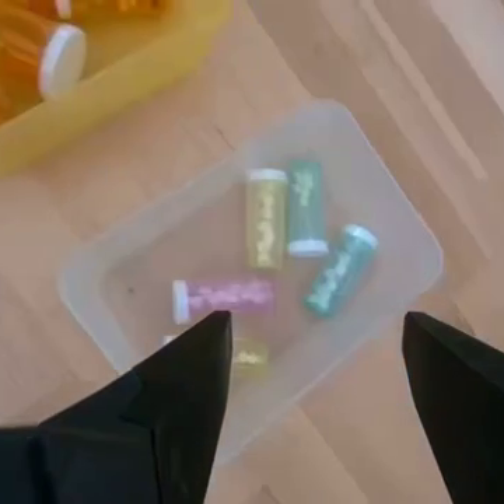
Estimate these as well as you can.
A tight bounding box around the white cap located at column 62, row 69 must grow to also include the pale teal bottle located at column 338, row 280. Which side edge has to be pushed outward, the right or left one?

right

In this photo, which edge of the white cap located at column 62, row 69 faces toward the pale teal bottle located at column 338, row 280: right or left?

right

Printing this photo line by line beginning at the top, would the pale teal bottle located at column 338, row 280 start printing later than the white cap located at column 62, row 69?

yes

